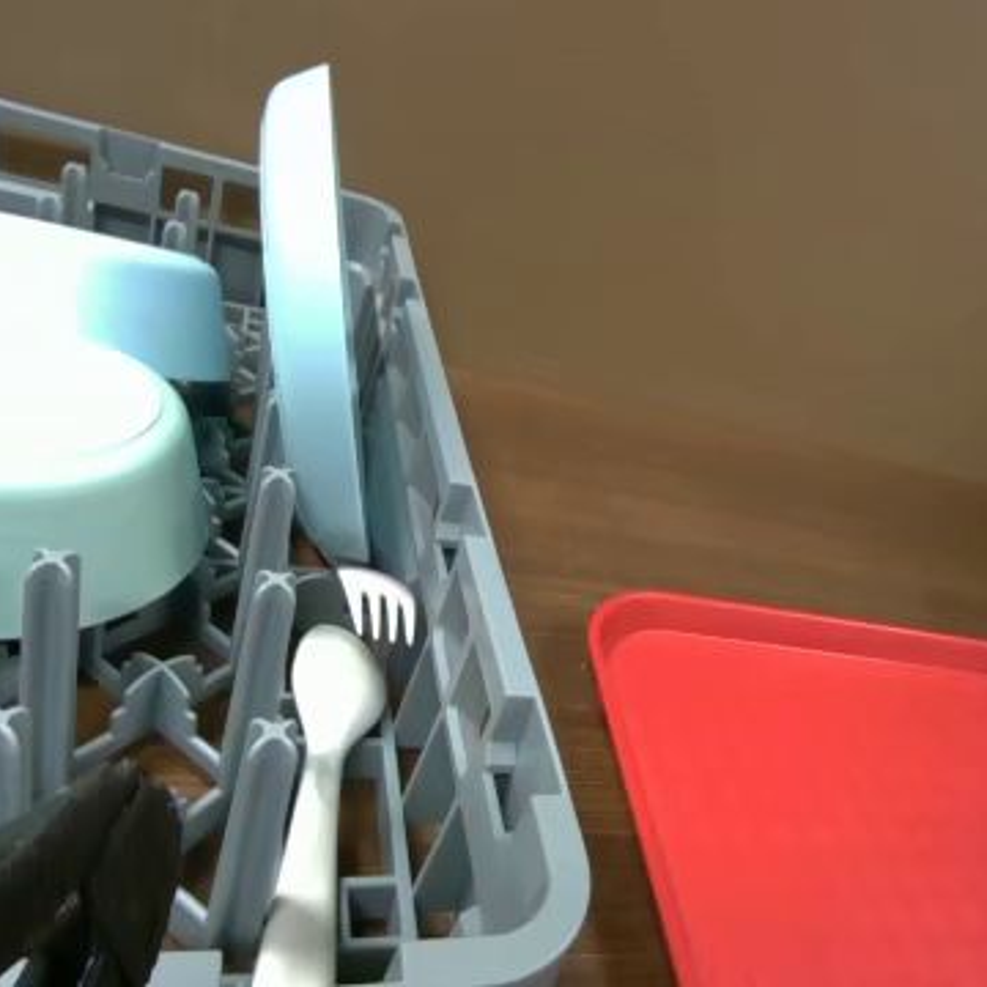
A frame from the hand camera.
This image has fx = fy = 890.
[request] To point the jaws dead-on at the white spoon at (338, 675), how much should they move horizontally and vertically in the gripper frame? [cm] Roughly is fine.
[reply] Left: 9 centimeters / down: 11 centimeters.
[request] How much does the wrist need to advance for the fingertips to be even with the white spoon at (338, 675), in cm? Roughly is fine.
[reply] 16 centimeters.
